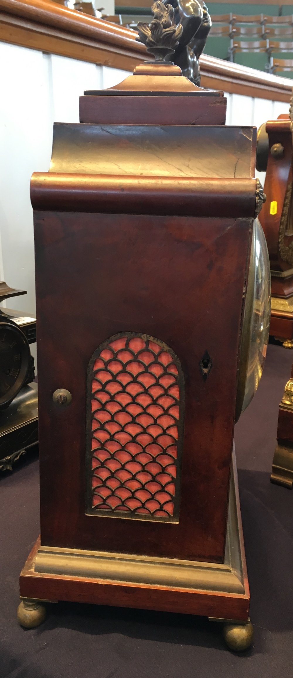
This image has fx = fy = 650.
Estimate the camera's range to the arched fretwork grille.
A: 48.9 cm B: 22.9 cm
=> A
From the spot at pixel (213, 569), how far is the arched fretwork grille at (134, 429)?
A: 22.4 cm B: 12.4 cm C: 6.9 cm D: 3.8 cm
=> B
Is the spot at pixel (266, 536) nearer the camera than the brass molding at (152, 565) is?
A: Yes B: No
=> B
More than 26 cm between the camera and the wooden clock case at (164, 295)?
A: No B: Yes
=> B
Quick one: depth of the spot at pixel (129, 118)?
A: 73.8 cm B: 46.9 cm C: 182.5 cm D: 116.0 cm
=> B
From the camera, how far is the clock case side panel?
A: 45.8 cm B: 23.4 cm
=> A
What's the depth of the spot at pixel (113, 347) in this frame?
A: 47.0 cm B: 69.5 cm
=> A
